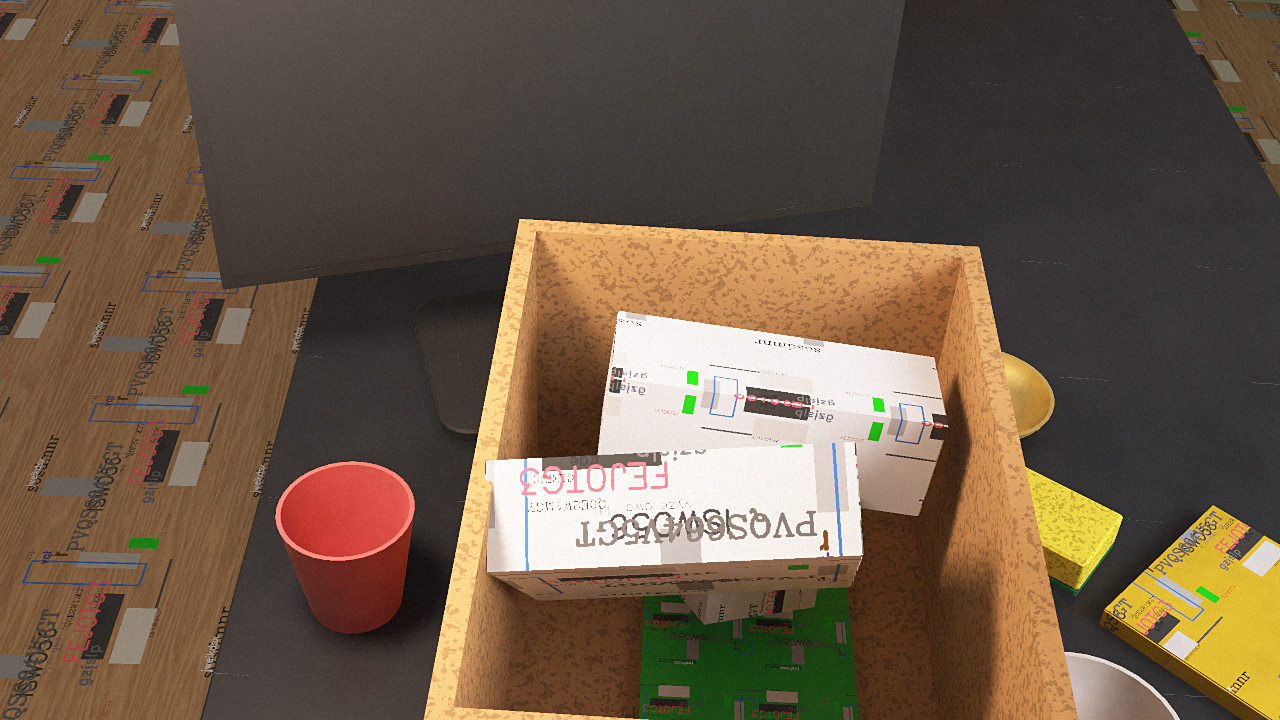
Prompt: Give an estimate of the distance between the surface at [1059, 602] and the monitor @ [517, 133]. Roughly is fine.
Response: Approximately 50 centimeters.

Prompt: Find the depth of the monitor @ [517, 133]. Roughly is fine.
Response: Approximately 107 centimeters.

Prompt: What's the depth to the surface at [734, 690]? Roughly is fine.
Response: Approximately 95 centimeters.

